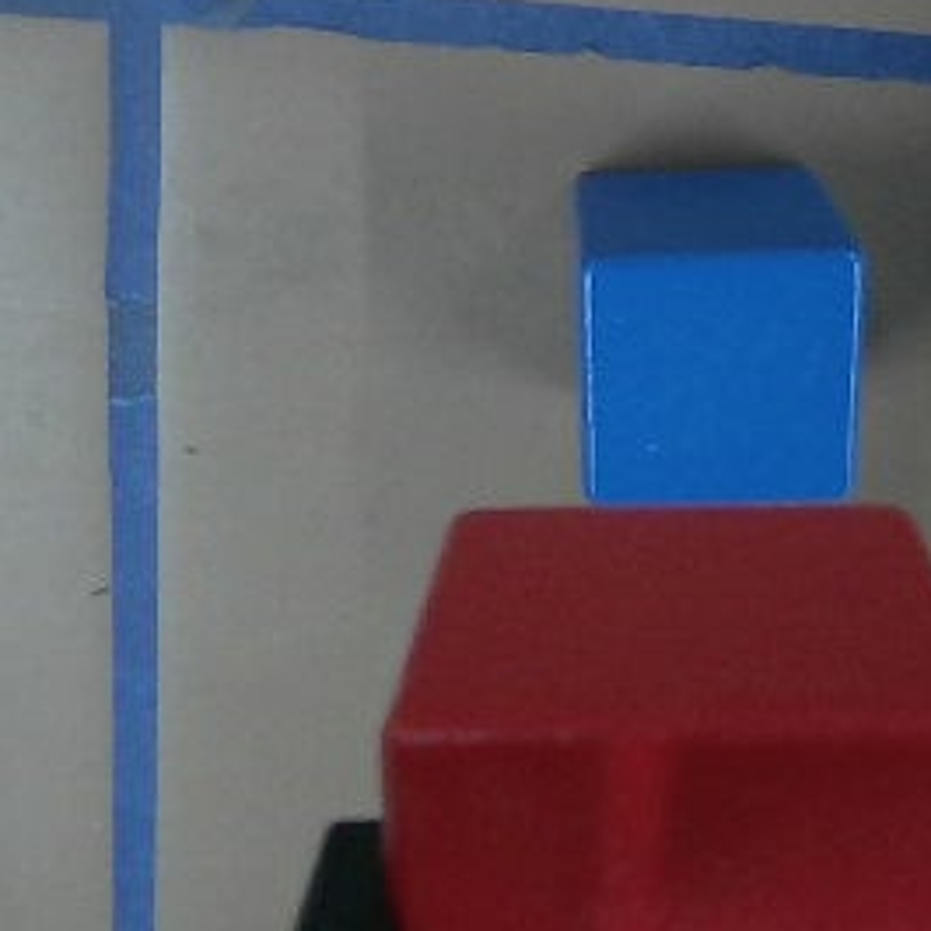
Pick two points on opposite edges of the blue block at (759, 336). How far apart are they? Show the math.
Physical size ≈ 4.8 cm
Edge pixels: (582, 336), (859, 336)
Size in the image = 859 - 582 = 277 px
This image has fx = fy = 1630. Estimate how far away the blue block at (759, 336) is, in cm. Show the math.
Depth = focal length * physical size / size in the image = 1630 * 4.8 / 277 = 28.2 cm
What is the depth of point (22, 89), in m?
0.31
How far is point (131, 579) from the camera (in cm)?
35.1
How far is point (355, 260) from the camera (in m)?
0.33
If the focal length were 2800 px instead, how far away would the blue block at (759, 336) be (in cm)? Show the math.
Depth = focal length * physical size / size in the image = 2800 * 4.8 / 277 = 48.5 cm
